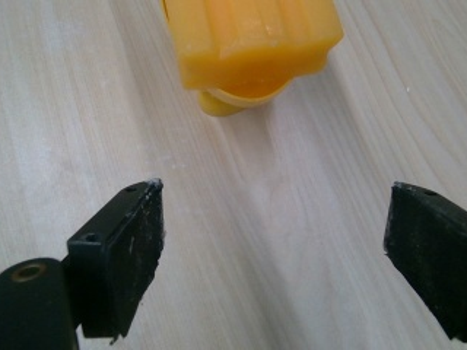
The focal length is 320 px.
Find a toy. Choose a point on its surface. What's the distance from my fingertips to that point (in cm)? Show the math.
Where the fingertips would meet: pixel (268, 193), depth ≈ 11.2 cm
Toy: pixel (256, 44), depth ≈ 12.6 cm
Ahead = object depth − fingertip depth = 12.6 − 11.2 = 1.4 cm
Right of the fingertips ≈ -0.4 cm
Down from the fingertips ≈ -5.8 cm
Total distance = √(ahead² + right² + down²) = √(1.4² + (-0.4)² + (-5.8)²) = 6.0 cm
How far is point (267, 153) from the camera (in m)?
0.21
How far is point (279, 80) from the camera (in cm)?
15.4
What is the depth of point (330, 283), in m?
0.19
